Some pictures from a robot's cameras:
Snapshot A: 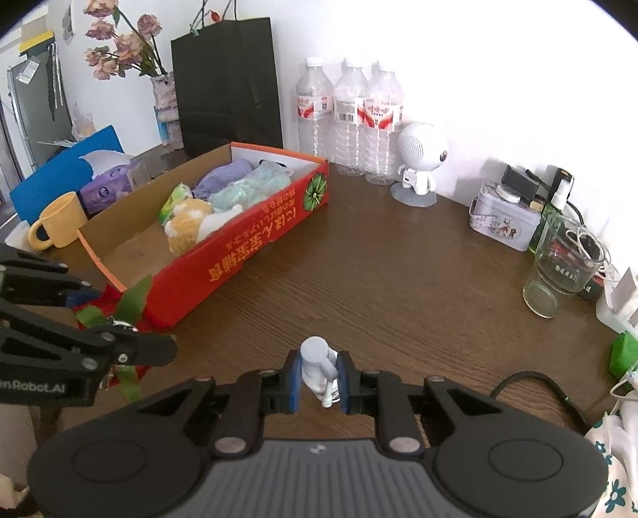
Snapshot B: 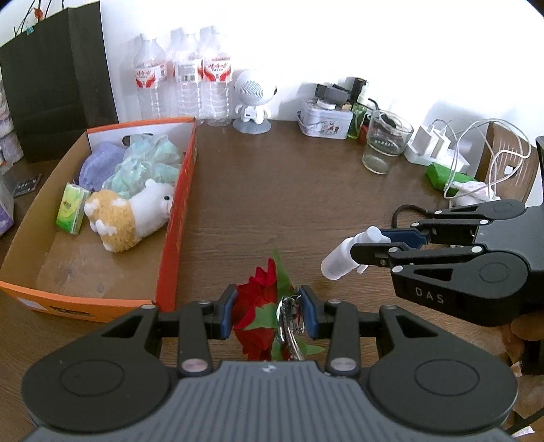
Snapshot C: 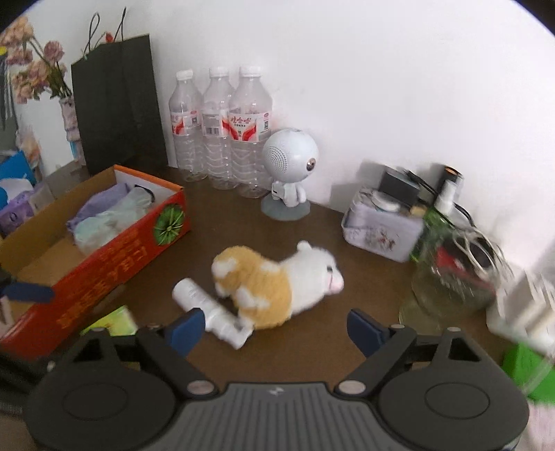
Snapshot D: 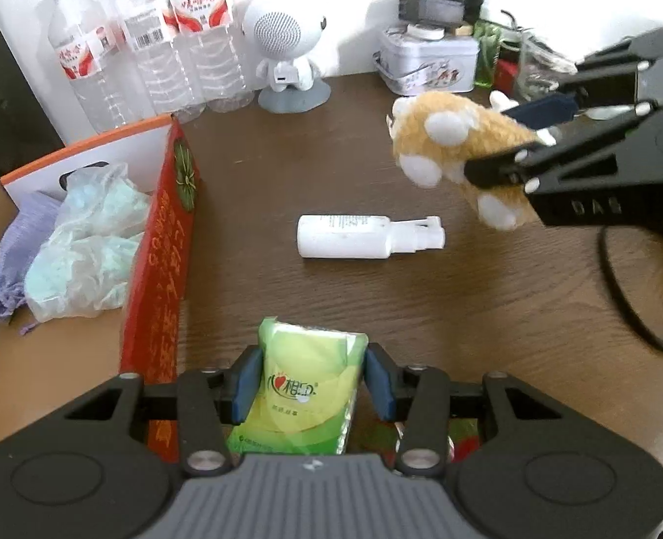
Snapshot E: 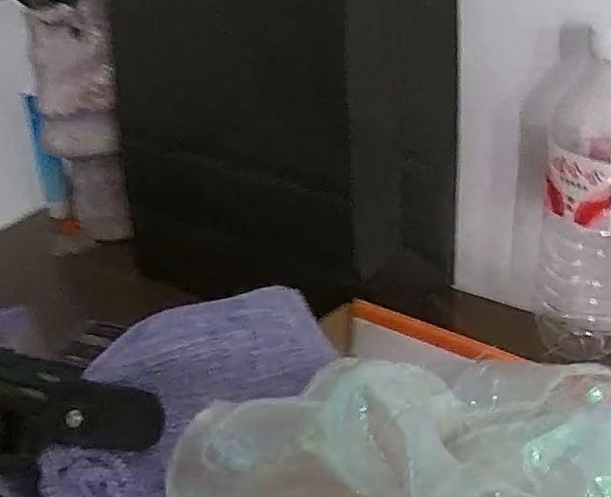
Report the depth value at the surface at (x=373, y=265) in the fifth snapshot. about 459 mm
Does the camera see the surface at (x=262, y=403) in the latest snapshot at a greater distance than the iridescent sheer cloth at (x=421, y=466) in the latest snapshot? yes
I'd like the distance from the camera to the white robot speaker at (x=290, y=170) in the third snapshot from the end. about 352 mm
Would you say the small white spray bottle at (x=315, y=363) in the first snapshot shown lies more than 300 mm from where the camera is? no
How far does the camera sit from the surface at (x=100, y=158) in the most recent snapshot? about 649 mm
